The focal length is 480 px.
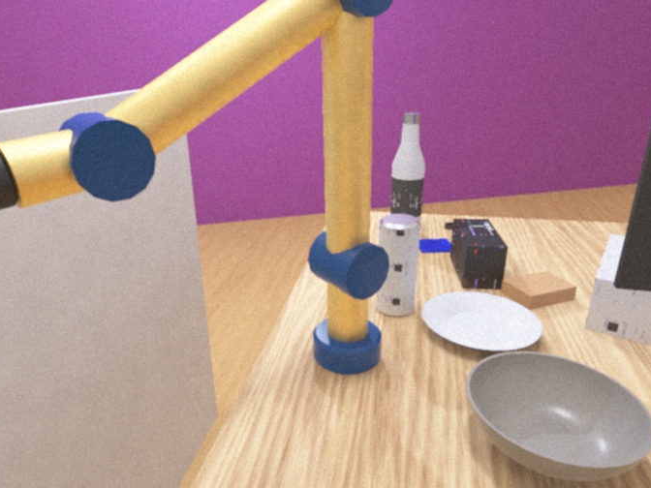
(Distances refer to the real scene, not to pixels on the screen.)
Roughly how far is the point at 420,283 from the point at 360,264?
11.34 inches

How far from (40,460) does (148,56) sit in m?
2.376

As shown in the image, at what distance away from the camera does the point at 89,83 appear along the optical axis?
2.551 metres

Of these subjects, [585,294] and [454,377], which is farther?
[585,294]

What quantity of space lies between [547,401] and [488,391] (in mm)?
61

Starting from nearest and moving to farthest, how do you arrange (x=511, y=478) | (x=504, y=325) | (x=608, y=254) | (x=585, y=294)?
(x=511, y=478) → (x=504, y=325) → (x=608, y=254) → (x=585, y=294)

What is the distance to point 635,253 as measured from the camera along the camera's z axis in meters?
0.455

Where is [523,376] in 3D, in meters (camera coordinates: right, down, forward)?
(0.203, 0.136, 0.505)

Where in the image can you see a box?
(478,254)

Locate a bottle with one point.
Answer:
(408, 170)

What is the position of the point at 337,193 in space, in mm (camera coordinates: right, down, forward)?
(12, -51, 483)

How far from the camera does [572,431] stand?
1.527 feet

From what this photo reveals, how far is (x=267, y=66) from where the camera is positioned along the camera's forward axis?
401 millimetres

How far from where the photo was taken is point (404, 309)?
0.659 meters

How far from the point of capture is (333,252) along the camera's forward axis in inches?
20.14

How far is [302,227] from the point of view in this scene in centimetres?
295.2

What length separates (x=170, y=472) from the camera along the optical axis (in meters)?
1.135

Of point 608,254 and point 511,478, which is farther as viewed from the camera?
point 608,254

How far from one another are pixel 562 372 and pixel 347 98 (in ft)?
1.134

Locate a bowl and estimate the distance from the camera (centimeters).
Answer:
(559, 415), 48.3 centimeters
